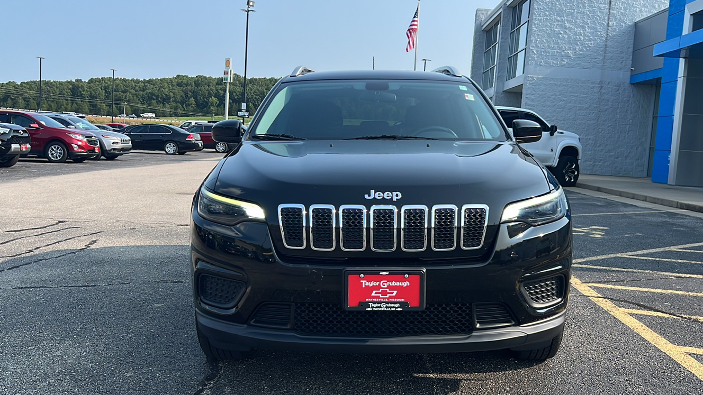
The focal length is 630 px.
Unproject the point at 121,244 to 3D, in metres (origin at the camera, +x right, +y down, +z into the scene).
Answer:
(-2.31, 0.47, 6.43)

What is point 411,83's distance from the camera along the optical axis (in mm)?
4387

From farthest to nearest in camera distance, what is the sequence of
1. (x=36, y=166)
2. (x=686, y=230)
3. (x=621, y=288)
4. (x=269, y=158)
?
(x=36, y=166) > (x=686, y=230) > (x=621, y=288) > (x=269, y=158)

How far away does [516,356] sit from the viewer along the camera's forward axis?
3167mm

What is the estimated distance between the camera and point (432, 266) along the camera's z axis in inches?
102

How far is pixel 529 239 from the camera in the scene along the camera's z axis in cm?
271

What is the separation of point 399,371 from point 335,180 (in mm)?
1034

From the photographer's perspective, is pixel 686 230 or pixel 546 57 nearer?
pixel 686 230

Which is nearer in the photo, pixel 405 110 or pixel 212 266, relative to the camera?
pixel 212 266

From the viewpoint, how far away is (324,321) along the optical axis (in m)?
2.69

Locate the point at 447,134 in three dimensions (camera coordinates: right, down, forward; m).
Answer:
(0.59, -0.39, 3.89)

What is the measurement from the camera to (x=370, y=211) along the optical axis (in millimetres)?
2629

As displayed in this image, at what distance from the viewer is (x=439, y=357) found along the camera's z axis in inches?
130

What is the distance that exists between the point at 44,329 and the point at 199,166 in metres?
18.1

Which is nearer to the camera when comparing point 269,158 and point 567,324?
point 269,158

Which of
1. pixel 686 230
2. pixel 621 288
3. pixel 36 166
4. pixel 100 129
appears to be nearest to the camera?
pixel 621 288

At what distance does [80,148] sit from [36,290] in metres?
16.9

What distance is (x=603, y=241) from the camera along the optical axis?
7.38 meters

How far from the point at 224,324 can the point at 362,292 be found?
0.64 m

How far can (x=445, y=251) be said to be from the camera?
2636 mm

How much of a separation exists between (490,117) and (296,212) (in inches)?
76.1

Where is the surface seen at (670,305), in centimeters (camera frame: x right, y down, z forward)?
(230, 78, 449)

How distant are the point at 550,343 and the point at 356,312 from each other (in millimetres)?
1034
